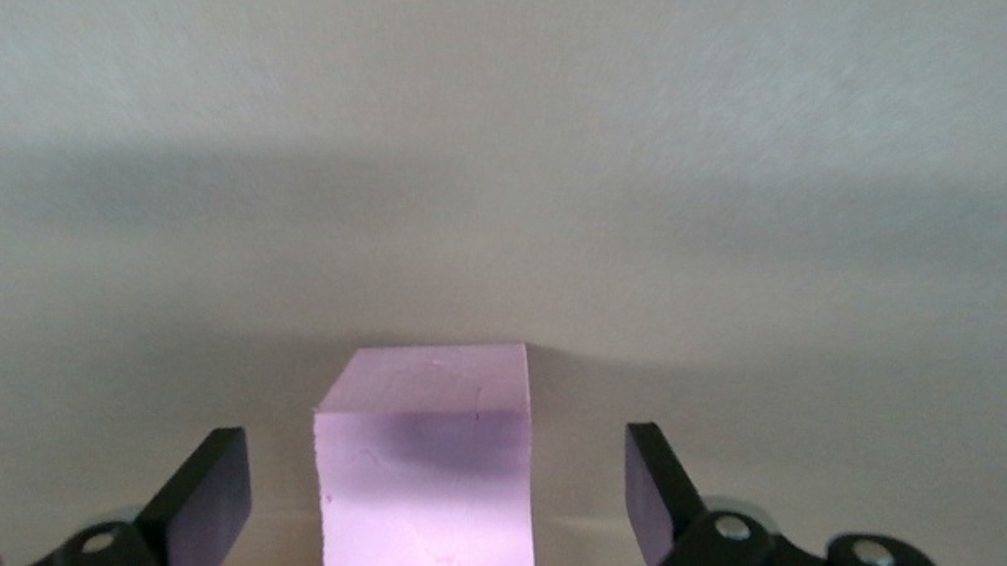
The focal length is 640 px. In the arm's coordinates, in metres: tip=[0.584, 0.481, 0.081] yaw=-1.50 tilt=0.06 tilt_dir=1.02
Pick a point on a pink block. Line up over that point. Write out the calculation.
Pink block: pixel (429, 485)
Spot straight below the gripper: (446, 401)
Gap right in the image ~ -0.005 m
Gap up in the image ~ -0.023 m
Image right, in the arm's axes = (cos(yaw), sin(yaw)) = (cos(-1.50), sin(-1.50)) = (0.071, -0.997)
Image up, in the arm's axes = (-sin(yaw), cos(yaw)) = (0.997, 0.071)
Move = gap right * image right + gap up * image up = -0.005 * (0.071, -0.997) + (-0.023) * (0.997, 0.071) = (-0.023, 0.003) m
Goal = tip + move = (0.584, 0.481) + (-0.023, 0.003) = (0.561, 0.484) m
Distance to move = sqrt((-0.023)**2 + 0.003**2) = 0.023 m
Lined up to begin with (within 0.02 m)? 0.023 >= 0.02, so no
